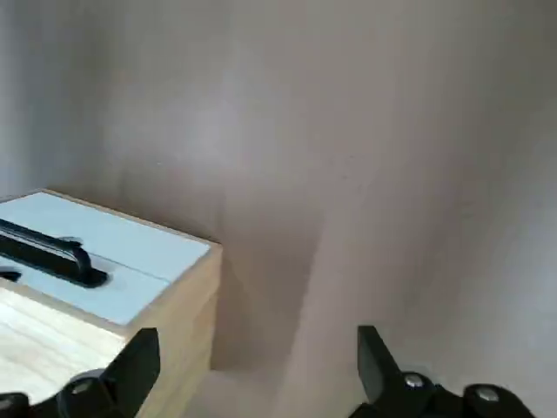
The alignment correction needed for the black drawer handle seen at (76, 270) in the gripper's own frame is 22.2 cm to the left and 3.9 cm down.
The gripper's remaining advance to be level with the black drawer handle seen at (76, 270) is 21.8 cm.
